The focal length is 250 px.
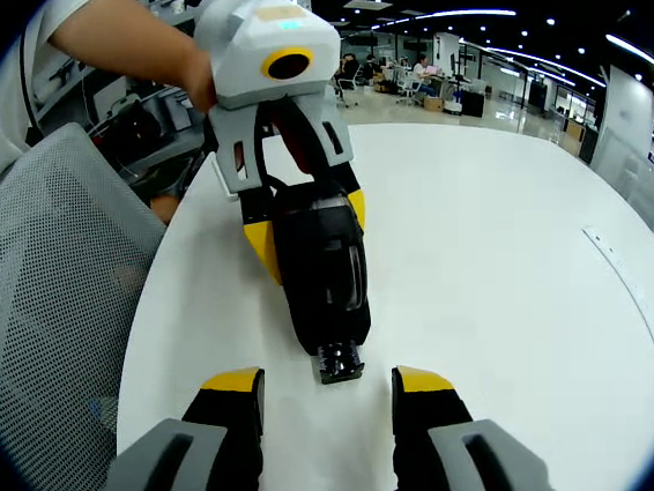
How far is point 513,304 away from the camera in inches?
6.17

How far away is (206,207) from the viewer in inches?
11.44

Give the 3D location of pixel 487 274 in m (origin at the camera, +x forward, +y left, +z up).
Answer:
(0.183, -0.142, -0.024)

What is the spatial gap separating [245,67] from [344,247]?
0.345 feet

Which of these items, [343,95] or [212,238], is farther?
[343,95]

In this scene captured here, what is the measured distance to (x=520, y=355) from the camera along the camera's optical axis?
0.124 metres

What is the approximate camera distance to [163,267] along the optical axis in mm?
213

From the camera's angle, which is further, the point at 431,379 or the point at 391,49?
the point at 391,49

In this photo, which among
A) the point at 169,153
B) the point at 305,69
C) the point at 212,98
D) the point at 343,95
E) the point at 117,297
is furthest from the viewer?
the point at 343,95

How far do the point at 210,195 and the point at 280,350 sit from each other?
0.254 m

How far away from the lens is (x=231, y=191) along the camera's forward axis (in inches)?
5.71

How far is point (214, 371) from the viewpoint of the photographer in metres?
0.137

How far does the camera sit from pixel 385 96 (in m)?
4.234

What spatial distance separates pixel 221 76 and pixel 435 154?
37.3 cm

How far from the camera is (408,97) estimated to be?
12.883 ft

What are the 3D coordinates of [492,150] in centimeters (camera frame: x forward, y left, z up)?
(41.3, -35.8, 20.8)

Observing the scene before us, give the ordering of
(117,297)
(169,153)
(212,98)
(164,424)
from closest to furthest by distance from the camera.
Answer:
(164,424) < (212,98) < (117,297) < (169,153)

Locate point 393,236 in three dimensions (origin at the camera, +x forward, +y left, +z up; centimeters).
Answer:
(22.6, -6.3, 0.9)

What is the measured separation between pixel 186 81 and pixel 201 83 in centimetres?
2.4

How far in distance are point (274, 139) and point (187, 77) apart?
1.119 feet

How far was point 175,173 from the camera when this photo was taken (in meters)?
1.237

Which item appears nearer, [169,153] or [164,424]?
[164,424]

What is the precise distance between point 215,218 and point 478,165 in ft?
1.361
